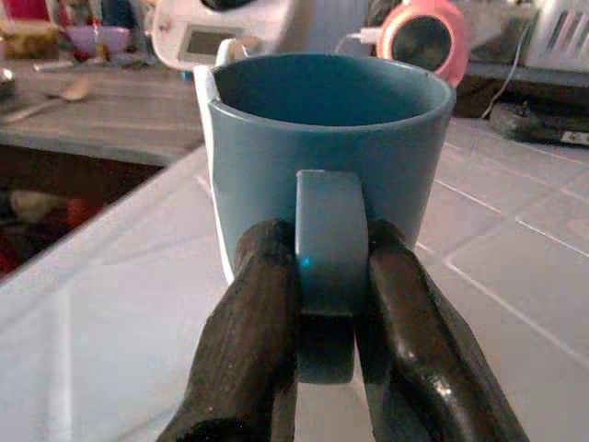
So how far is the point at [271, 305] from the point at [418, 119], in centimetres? 6.1 cm.
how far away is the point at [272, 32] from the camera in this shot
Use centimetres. 70.4 cm.
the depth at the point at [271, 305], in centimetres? 6.2 cm.
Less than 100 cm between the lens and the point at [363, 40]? Yes.
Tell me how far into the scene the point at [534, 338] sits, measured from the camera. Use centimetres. 19.9 cm.
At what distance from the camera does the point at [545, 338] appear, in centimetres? 19.9 cm.
